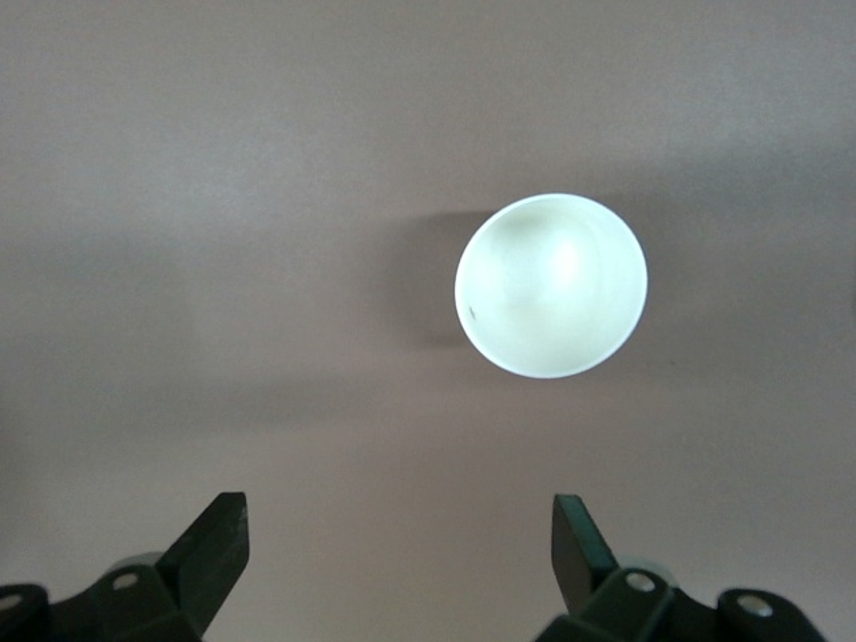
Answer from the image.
Relative to the jaws, the side-to-side position of the white cup at 551,281 is 0.077 meters right.
Looking down the gripper's axis, the fingertips are behind the white cup at 551,281 by 0.136 meters.
In the wrist camera frame, the gripper points at the white cup at 551,281 by going up.
